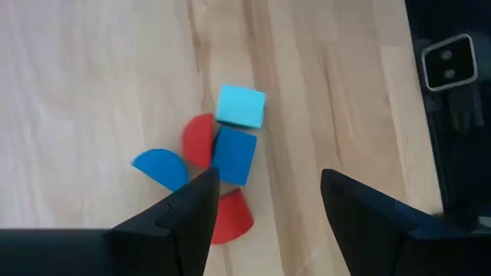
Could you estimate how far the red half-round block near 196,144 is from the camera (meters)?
0.169 meters

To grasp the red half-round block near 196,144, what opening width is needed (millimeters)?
20 millimeters

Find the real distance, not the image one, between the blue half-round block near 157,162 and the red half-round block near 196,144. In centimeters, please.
2.8 centimeters

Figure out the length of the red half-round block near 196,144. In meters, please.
0.033 meters

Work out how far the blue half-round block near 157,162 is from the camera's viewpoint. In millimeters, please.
162 millimeters

